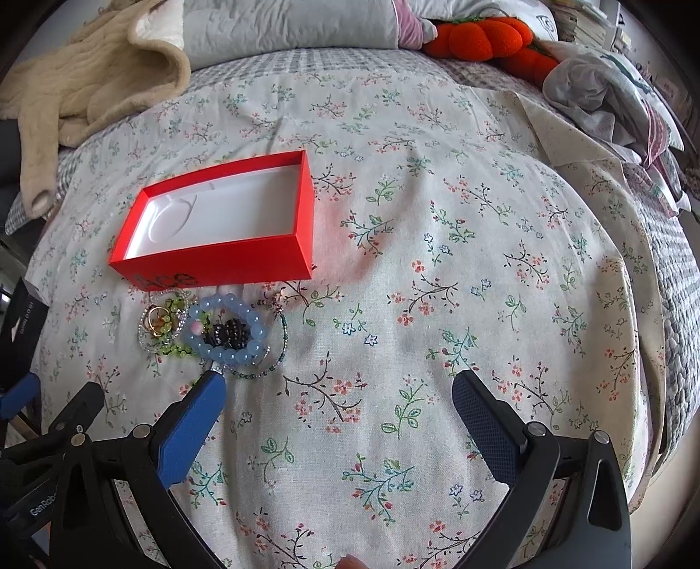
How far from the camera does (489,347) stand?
0.604 ft

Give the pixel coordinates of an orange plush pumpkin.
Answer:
(482, 37)

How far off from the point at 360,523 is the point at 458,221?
264mm

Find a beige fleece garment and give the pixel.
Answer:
(88, 88)

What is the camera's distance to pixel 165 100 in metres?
0.329

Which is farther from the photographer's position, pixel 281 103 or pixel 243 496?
pixel 281 103

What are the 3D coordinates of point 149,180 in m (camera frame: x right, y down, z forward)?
(-0.283, -0.170, 0.292)

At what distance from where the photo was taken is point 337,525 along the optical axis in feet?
0.419

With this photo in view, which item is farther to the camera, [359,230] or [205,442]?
[359,230]

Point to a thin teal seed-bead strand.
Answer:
(279, 345)

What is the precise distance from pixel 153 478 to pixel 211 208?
0.219m

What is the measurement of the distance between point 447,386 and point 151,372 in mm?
238

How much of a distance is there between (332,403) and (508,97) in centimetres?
55.5

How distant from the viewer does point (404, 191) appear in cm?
25.0

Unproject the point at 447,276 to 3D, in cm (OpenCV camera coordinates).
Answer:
(8.8, -1.6, 21.2)

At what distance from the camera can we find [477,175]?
0.261 meters

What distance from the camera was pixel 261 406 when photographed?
165mm

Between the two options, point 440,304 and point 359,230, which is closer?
point 440,304

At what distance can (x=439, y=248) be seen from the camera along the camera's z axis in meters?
0.223

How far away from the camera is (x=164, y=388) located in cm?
17.6
